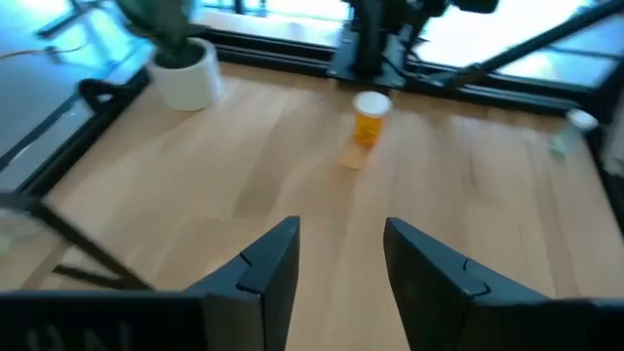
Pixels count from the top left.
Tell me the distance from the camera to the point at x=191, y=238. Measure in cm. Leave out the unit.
37.5
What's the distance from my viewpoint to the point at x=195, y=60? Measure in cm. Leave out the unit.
49.6
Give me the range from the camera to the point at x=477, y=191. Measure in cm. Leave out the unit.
42.2
